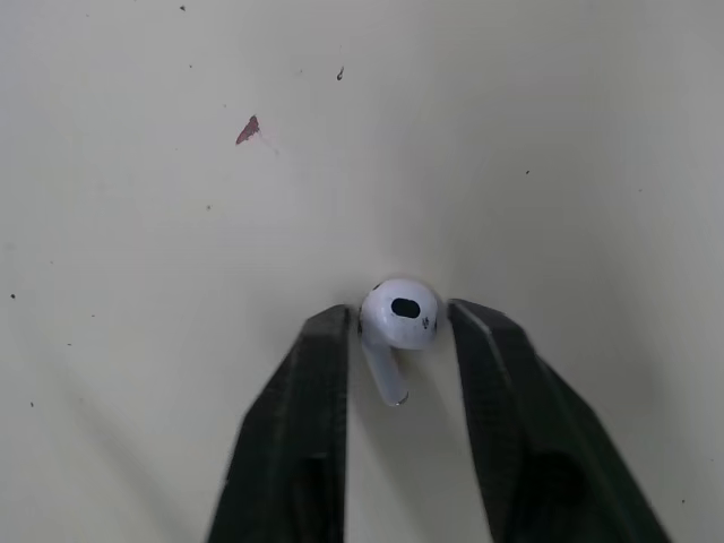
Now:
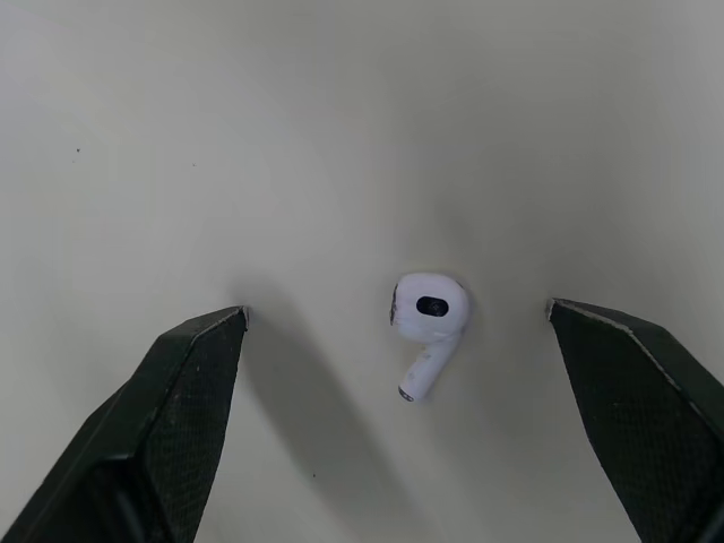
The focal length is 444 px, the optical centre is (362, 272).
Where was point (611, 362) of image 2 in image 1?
on the gripper
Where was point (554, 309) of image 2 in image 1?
on the gripper
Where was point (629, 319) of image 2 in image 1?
on the gripper
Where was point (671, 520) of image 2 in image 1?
on the gripper
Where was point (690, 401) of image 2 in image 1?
on the gripper
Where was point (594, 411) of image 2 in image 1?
on the gripper
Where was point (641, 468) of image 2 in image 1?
on the gripper
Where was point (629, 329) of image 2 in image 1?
on the gripper
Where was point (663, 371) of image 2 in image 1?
on the gripper
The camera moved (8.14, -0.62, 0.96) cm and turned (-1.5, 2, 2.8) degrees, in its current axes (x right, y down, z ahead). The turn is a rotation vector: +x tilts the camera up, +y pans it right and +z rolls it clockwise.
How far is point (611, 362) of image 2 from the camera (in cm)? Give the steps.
Same point in image 1: it moves with the camera, so can't triangulate
Estimated depth ≈ 7.7 cm
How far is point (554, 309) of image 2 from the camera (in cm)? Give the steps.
Same point in image 1: it moves with the camera, so can't triangulate
Estimated depth ≈ 9.0 cm
